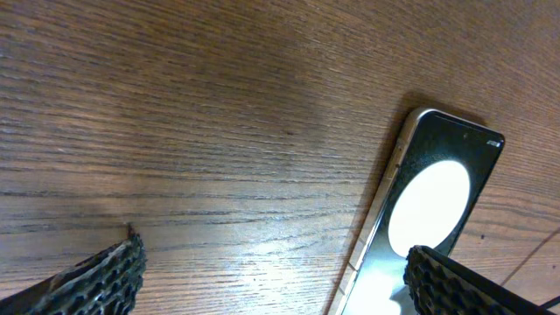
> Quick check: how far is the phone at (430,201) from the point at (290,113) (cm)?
about 8.9cm
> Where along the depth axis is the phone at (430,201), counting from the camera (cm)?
about 14.1cm
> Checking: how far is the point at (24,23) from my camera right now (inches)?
about 2.7in
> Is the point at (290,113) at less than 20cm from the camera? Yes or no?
yes
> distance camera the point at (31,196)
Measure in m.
about 0.080m
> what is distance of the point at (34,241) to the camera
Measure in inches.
about 3.3in
